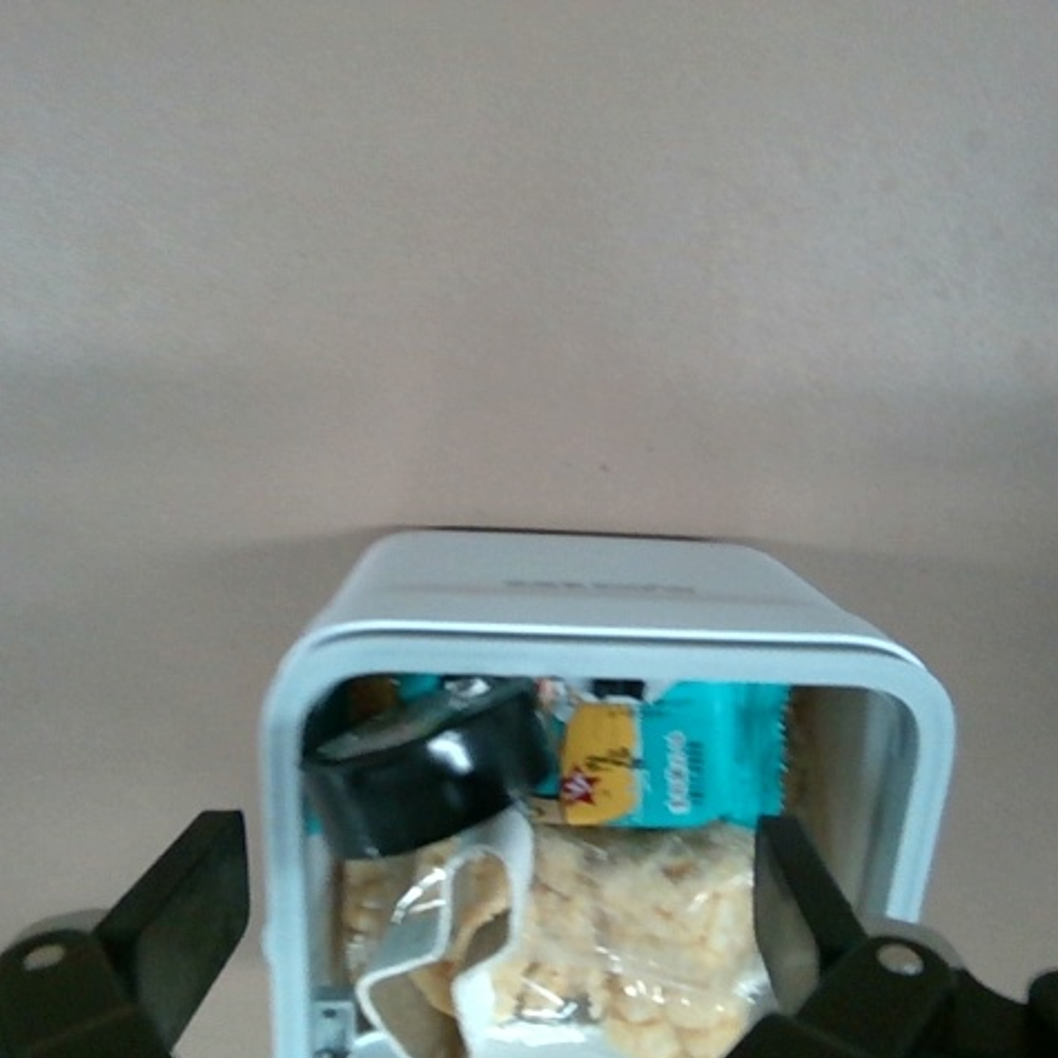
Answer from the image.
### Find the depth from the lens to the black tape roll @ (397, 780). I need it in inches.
6.9 inches.

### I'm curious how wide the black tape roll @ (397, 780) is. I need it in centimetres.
2.9 centimetres.

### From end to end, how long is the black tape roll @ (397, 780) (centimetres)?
5.1 centimetres.

